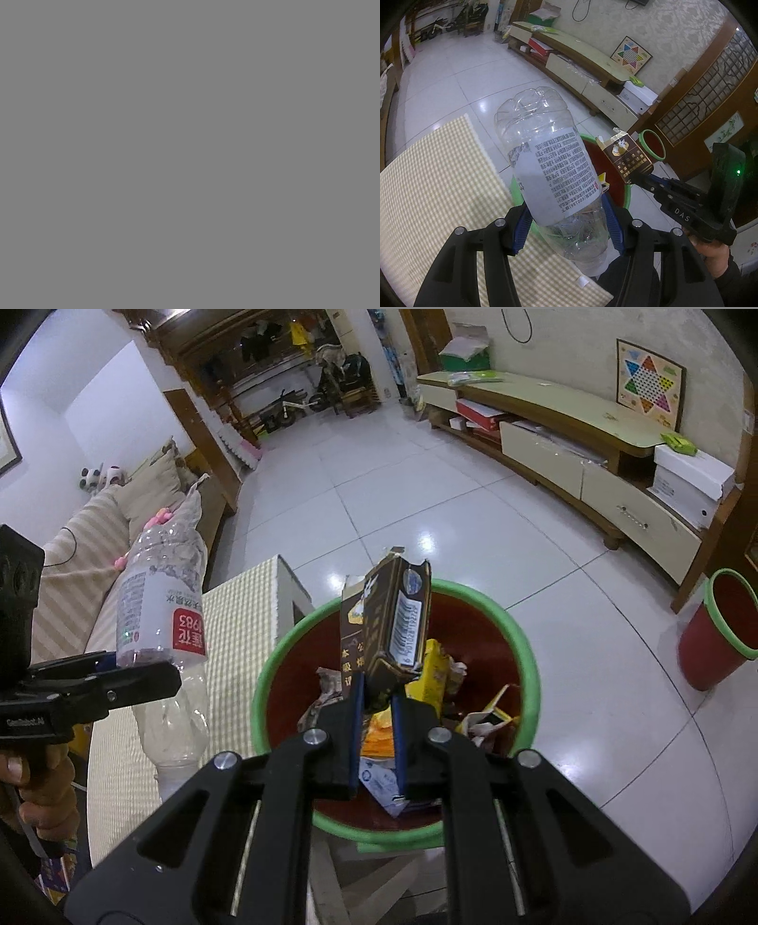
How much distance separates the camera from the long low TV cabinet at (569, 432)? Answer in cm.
69cm.
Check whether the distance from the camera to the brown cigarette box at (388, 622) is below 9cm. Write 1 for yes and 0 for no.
0
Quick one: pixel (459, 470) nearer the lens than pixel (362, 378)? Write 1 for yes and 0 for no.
1
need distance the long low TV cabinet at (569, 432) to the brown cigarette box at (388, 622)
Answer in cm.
103cm.
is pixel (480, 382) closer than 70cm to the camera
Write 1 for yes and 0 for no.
0
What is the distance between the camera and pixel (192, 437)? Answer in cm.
151cm.
